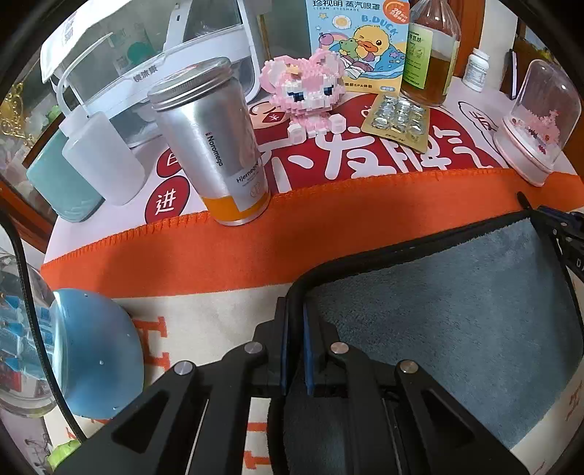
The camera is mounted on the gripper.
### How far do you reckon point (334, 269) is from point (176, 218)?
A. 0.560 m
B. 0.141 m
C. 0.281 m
B.

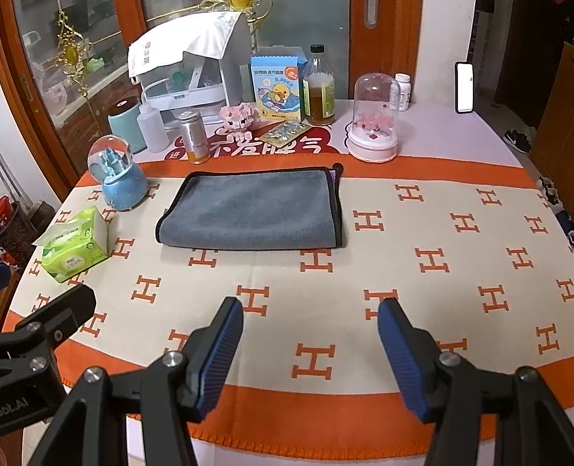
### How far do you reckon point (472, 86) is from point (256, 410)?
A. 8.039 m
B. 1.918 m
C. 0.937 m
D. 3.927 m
C.

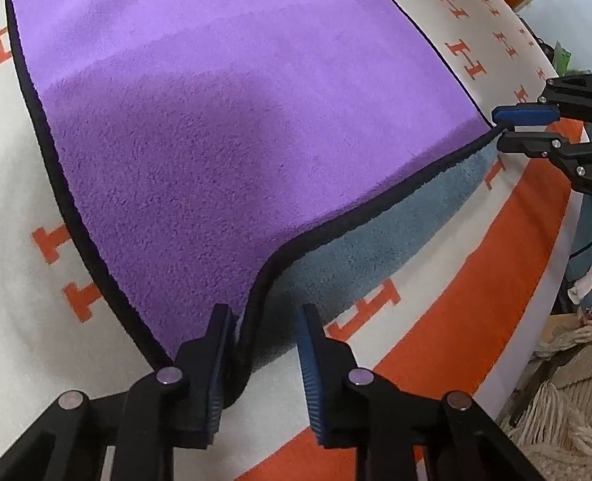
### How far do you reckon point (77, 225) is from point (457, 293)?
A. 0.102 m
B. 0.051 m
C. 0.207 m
C.

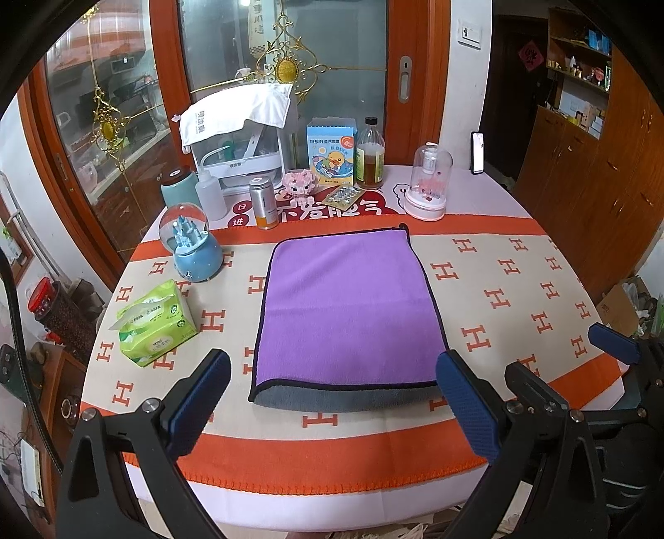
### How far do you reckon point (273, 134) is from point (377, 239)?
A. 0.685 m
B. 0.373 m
B.

